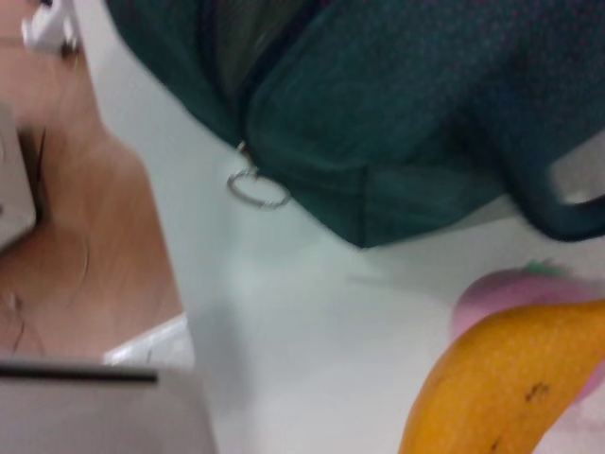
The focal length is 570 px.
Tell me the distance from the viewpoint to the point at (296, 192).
About 28.4 cm
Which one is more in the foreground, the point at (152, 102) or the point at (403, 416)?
The point at (403, 416)
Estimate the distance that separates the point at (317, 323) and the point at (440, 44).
About 20.7 cm
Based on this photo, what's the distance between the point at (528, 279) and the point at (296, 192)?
About 11.7 cm
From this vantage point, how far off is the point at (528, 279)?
About 26.6 cm
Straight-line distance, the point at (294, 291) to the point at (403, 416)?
About 9.4 cm
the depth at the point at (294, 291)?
About 34.7 cm
